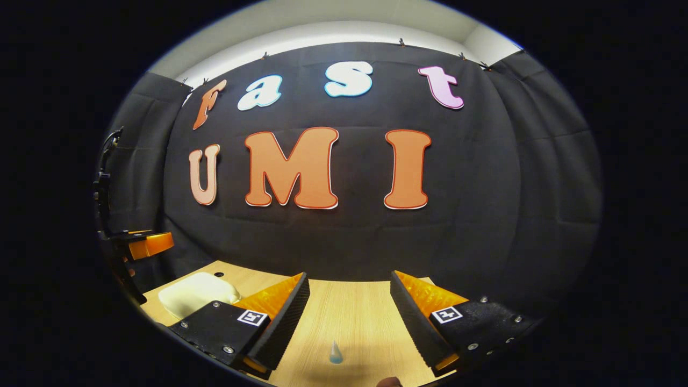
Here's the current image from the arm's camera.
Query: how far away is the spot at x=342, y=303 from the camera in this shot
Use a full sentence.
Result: From the lens, the spot at x=342, y=303 is about 0.497 m away.
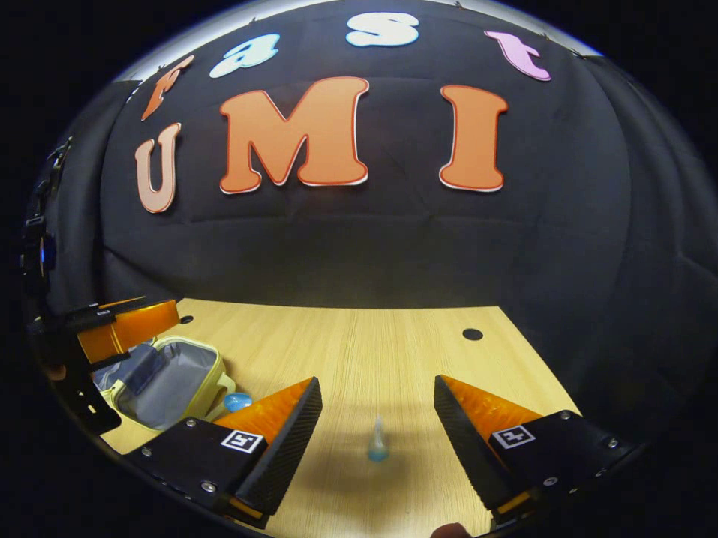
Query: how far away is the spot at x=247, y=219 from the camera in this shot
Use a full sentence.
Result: From the lens, the spot at x=247, y=219 is about 0.543 m away.
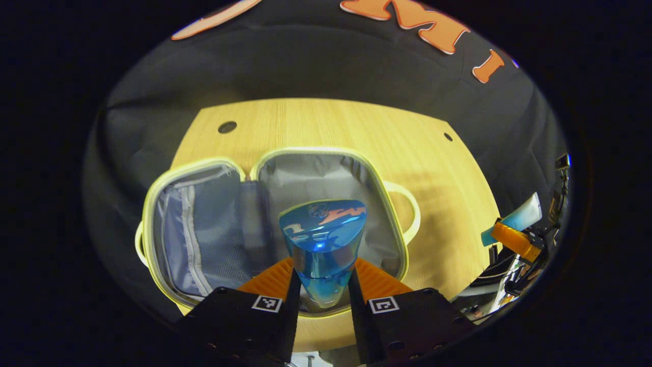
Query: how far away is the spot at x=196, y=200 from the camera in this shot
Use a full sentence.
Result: From the lens, the spot at x=196, y=200 is about 0.218 m away.
